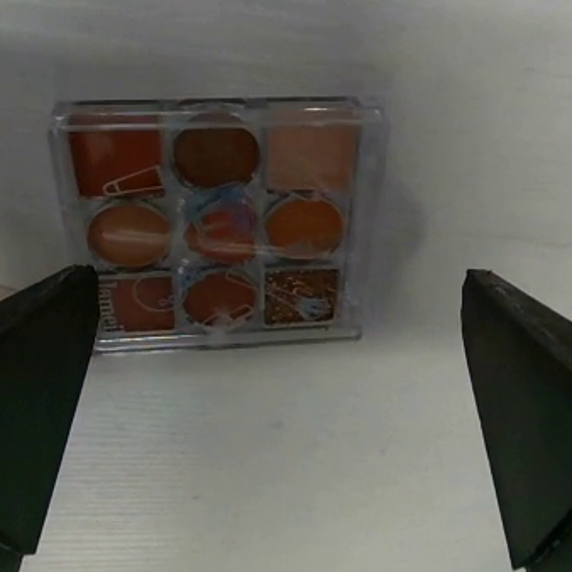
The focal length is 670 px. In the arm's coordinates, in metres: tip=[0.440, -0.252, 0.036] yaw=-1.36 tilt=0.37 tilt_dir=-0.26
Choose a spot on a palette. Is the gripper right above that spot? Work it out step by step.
Palette: pixel (220, 214)
Spot straight below the gripper: (269, 247)
Offset right in the picture ≈ -0.010 m
Offset up in the picture ≈ 0.010 m
Picture right, in the arm's axes = (cos(yaw), sin(yaw)) = (cos(-1.36), sin(-1.36)) = (0.209, -0.978)
Picture up, in the arm's axes = (-sin(yaw), cos(yaw)) = (0.978, 0.209)
Move = offset right × picture right + offset up × picture up = -0.010 × (0.209, -0.978) + 0.010 × (0.978, 0.209) = (0.008, 0.012) m
Goal = tip + move = (0.440, -0.252) + (0.008, 0.012) = (0.448, -0.240) m
Length of the move = √(0.008² + 0.012²) = 0.014 m
Lined up (within 0.02 m)? 0.014 < 0.02, so yes
